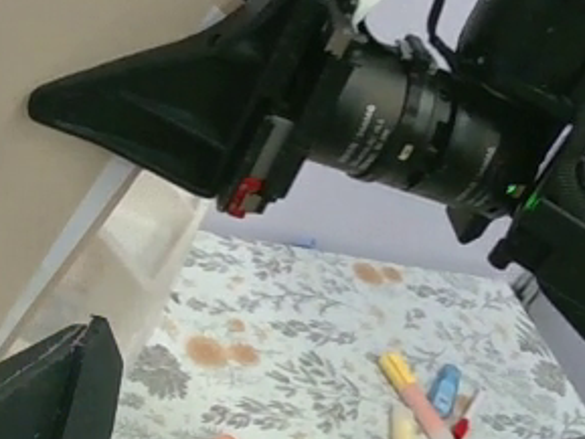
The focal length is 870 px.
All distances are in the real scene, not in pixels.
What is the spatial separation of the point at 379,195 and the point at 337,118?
0.69 metres

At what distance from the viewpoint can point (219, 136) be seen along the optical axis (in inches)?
13.95

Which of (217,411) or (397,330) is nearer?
(217,411)

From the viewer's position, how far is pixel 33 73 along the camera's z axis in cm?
34.5

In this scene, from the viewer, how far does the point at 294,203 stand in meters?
1.00

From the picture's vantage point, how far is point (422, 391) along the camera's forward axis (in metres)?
0.90

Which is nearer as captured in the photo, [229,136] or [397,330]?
[229,136]

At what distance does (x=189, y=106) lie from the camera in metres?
0.35

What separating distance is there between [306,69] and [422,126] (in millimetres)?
54

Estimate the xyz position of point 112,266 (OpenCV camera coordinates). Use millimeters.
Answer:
(-98, 26, 493)

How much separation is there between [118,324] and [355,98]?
0.24 meters

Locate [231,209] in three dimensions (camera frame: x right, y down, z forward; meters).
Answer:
(-0.023, -0.004, 0.356)

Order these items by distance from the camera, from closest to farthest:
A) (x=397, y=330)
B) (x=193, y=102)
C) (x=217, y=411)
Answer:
(x=193, y=102)
(x=217, y=411)
(x=397, y=330)

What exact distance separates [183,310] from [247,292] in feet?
0.30

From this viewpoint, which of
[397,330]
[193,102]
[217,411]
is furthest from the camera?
[397,330]

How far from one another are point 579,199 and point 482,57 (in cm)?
7.0

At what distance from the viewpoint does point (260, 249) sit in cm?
98.8

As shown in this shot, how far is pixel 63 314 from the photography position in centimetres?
51.2

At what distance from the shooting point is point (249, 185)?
34.8 cm

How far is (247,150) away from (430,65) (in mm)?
85

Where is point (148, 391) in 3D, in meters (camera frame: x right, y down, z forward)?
(-0.120, 0.147, 0.758)

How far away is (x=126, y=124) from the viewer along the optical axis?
354 millimetres
